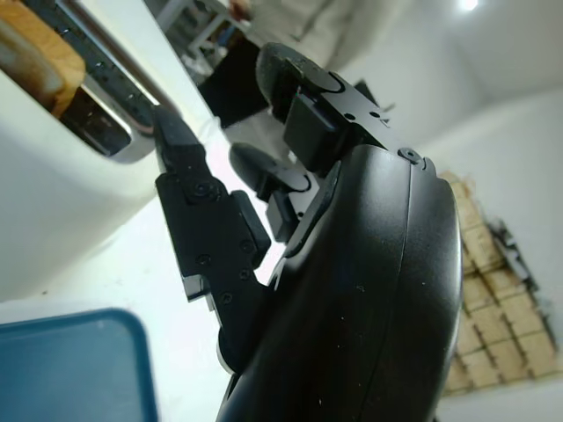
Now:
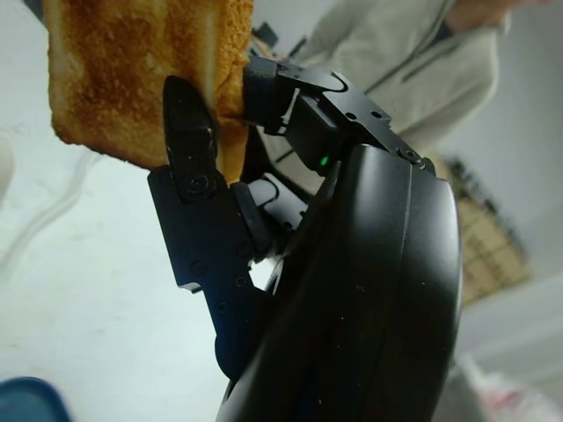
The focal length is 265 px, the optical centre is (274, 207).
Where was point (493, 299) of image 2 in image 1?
[515, 388]
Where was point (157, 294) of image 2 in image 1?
hidden
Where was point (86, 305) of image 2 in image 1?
[170, 266]
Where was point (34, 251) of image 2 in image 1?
[142, 211]
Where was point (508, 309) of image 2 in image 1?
[528, 401]
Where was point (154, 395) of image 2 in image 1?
[207, 361]
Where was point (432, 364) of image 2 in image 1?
on the gripper
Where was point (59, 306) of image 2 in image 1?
[152, 260]
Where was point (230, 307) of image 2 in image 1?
on the gripper
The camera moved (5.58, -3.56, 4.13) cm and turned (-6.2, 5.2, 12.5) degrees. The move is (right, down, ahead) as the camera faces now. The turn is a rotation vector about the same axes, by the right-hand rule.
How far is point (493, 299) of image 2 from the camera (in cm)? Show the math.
Match in image 1: (515, 388)
Lens distortion: too large to triangulate
Estimated depth ≈ 305.6 cm
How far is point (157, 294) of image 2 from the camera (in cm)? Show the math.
Match in image 1: hidden, so can't triangulate
Estimated depth ≈ 34.0 cm
